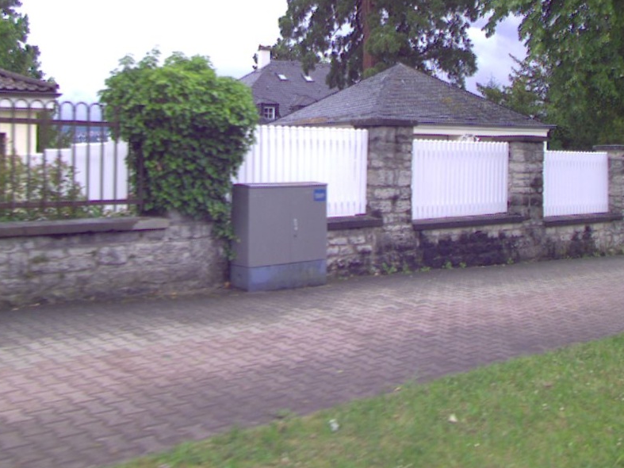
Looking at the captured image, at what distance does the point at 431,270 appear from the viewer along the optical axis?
34.1 ft

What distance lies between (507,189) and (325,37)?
29016mm

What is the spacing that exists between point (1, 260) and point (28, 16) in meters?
42.0

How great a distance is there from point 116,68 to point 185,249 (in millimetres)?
1997

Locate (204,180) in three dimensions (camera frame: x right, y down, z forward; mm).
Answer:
(-1104, -529, 7991)

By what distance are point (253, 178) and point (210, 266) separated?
123 centimetres

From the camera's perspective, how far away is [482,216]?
37.7ft

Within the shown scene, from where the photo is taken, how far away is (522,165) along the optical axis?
12313mm

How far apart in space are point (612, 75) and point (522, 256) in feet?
71.7

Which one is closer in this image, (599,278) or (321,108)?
(599,278)

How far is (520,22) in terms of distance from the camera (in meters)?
32.2

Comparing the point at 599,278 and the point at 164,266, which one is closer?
the point at 164,266

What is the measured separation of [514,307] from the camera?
26.2 feet

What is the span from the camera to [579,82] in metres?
28.5

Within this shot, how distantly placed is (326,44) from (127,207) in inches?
1206

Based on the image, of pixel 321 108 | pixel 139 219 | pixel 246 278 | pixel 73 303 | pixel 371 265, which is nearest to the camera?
pixel 73 303

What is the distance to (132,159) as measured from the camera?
771cm

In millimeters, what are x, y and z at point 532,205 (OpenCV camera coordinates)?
(3399, -437, 12399)

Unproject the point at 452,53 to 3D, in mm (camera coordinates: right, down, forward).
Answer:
(6427, -7998, 36071)

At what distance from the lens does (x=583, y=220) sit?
44.3 ft

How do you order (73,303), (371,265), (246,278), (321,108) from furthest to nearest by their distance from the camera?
(321,108) → (371,265) → (246,278) → (73,303)

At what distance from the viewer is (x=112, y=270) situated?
7.47m

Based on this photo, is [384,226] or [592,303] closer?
[592,303]
